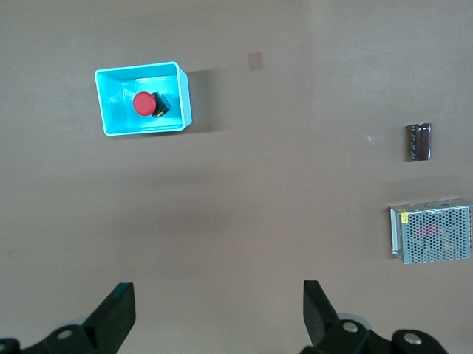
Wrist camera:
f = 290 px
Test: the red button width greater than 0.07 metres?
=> No
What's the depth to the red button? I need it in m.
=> 0.457 metres
